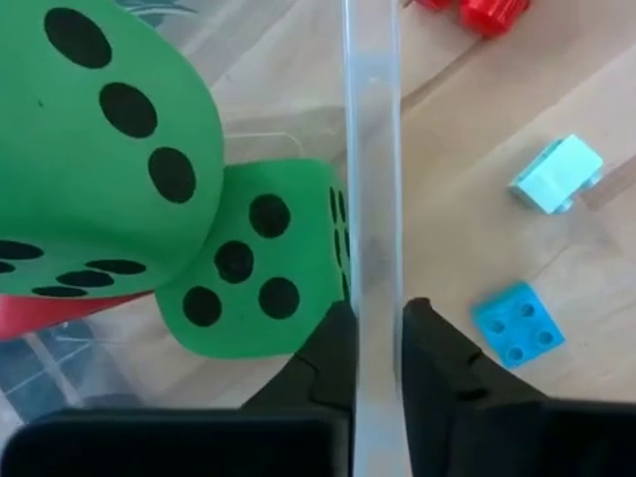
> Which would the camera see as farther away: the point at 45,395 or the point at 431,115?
The point at 45,395
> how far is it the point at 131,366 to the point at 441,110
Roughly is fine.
259 millimeters
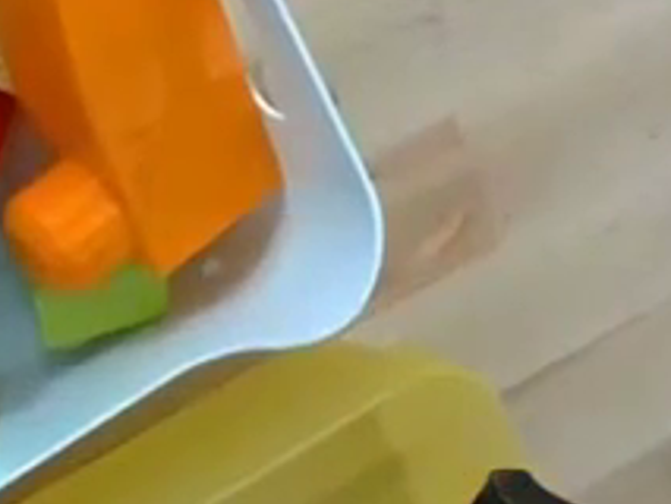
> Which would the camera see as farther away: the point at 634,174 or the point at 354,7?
The point at 634,174
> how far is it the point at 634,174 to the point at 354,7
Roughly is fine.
106 millimeters
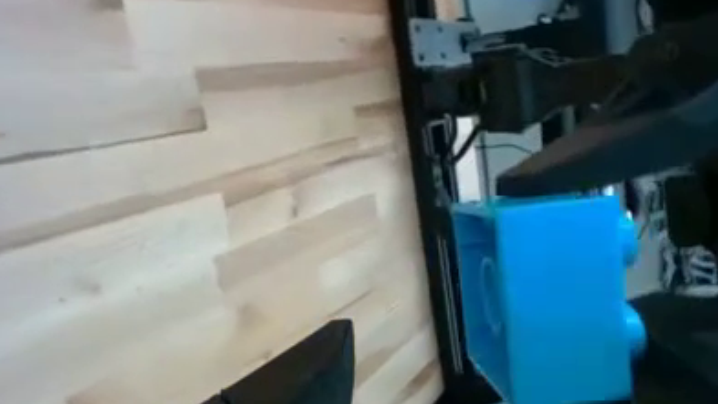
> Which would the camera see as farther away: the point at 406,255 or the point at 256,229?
The point at 406,255
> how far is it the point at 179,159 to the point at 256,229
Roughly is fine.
85 millimeters
